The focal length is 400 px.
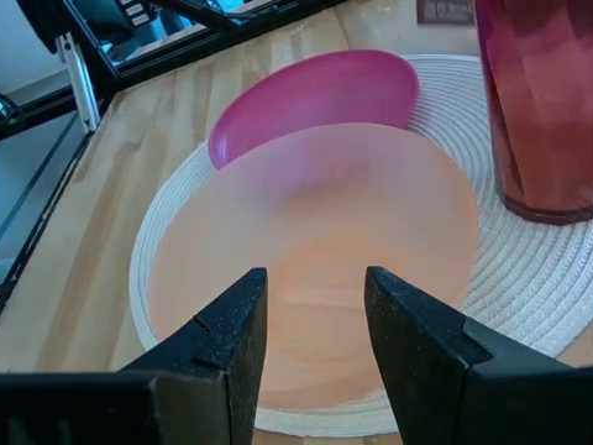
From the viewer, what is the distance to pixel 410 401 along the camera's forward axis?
80 mm

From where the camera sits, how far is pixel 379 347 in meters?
0.10

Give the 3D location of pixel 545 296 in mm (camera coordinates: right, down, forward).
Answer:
(129, 38, 211)

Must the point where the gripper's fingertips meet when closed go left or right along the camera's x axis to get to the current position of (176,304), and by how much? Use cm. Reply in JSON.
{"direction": "left", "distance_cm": 7.3}

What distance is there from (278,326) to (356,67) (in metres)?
0.28

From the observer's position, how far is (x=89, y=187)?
1.520ft

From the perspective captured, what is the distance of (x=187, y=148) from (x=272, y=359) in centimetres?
28.8

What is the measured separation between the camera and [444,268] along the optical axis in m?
0.20

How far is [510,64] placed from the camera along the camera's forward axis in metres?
0.18

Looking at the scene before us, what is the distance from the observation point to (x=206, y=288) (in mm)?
251

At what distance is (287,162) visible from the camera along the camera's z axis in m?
0.27

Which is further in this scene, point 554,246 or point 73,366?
point 73,366

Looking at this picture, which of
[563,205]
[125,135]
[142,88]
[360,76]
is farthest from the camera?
[142,88]

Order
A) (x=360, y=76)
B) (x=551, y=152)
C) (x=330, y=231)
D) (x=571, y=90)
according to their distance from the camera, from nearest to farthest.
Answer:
(x=571, y=90), (x=551, y=152), (x=330, y=231), (x=360, y=76)

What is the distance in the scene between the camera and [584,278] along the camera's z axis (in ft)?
0.69

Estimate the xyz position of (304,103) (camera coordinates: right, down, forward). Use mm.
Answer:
(8, -122, 416)

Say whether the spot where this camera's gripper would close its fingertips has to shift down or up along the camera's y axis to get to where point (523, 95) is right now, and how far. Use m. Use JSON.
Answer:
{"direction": "up", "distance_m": 0.077}

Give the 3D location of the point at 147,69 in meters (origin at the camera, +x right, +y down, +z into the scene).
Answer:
(-0.238, -0.243, 0.635)

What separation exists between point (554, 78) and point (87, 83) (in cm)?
61.0

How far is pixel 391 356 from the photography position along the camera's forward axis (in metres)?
0.09

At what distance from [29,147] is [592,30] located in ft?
12.42

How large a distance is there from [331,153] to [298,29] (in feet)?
1.31

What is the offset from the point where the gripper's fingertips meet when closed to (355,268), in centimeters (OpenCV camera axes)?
(3.0, 1.1, 15.0)

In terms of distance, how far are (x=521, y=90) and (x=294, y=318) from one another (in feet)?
0.56

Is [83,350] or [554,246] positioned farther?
[83,350]

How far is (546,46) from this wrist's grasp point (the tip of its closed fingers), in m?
0.14

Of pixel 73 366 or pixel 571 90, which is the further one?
pixel 73 366
